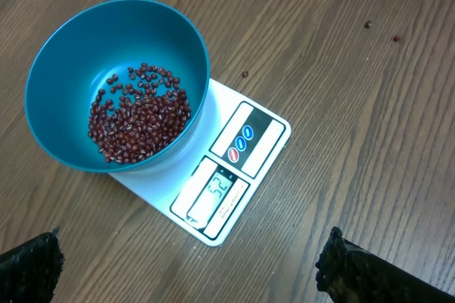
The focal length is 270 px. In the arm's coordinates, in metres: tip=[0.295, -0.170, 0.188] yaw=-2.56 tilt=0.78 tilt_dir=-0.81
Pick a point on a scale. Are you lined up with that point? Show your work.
Scale: at (199, 186)
Where the gripper would land if lowered vertically: (226, 243)
Error right in the image ≈ -0.025 m
Error up in the image ≈ 0.055 m
Image right, in the arm's axes = (cos(yaw), sin(yaw)) = (cos(-2.56), sin(-2.56)) = (-0.836, -0.549)
Image up, in the arm's axes = (-sin(yaw), cos(yaw)) = (0.549, -0.836)
Move = error right · image right + error up · image up = -0.025 · (-0.836, -0.549) + 0.055 · (0.549, -0.836) = (0.051, -0.032) m
Target = tip + move = (0.295, -0.170) + (0.051, -0.032) = (0.346, -0.202) m
Distance to move = √(0.051² + (-0.032)²) = 0.060 m
Lined up (within 0.02 m)? 0.060 ≥ 0.02, so no
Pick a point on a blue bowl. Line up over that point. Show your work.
Blue bowl: at (125, 33)
Where the gripper would land if lowered vertically: (226, 243)
Error right in the image ≈ -0.095 m
Error up in the image ≈ 0.207 m
Image right, in the arm's axes = (cos(yaw), sin(yaw)) = (cos(-2.56), sin(-2.56)) = (-0.836, -0.549)
Image up, in the arm's axes = (-sin(yaw), cos(yaw)) = (0.549, -0.836)
Move = error right · image right + error up · image up = -0.095 · (-0.836, -0.549) + 0.207 · (0.549, -0.836) = (0.193, -0.121) m
Target = tip + move = (0.295, -0.170) + (0.193, -0.121) = (0.488, -0.291) m
Distance to move = √(0.193² + (-0.121)²) = 0.228 m
Lined up to begin with (within 0.02 m)? 0.228 ≥ 0.02, so no
